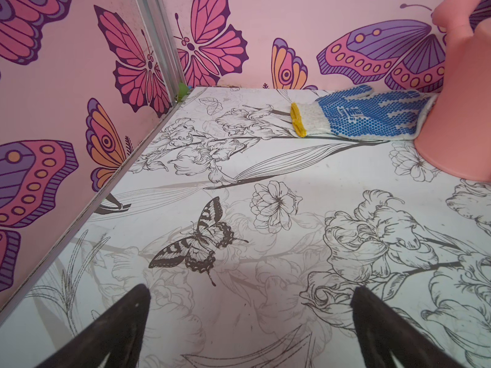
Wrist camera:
### Does pointing the jaws straight at the pink plastic watering can at pixel column 489, row 95 require an upward or a downward shift in the gripper camera image?
Nudge it up.

### Gripper needs to go left or right to reach the pink plastic watering can at pixel column 489, row 95?
Going by the photo, right.

### Relative move from jaws to the yellow cuff at pixel column 298, row 120?
68 millimeters to the right, 25 millimeters up and 242 millimeters forward in the gripper frame.

### 200 millimeters forward along the gripper axis — would that still leave it short of the pink plastic watering can at pixel column 489, row 95? True or false?
False.

